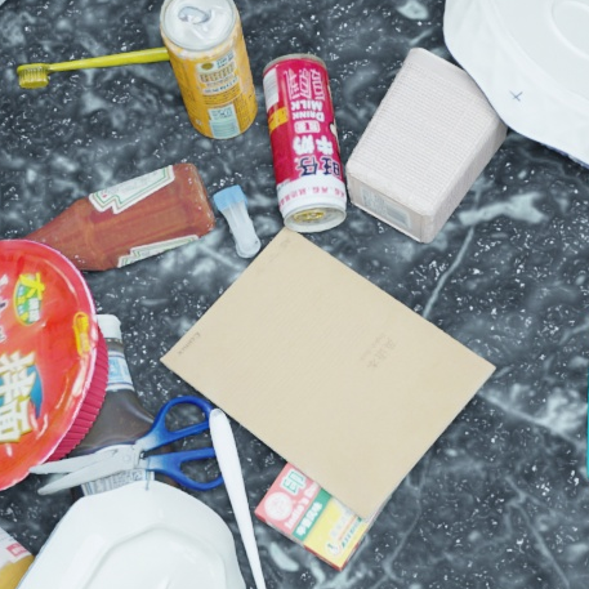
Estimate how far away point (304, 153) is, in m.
0.911
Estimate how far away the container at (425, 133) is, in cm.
91.7
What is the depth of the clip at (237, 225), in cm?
94.4
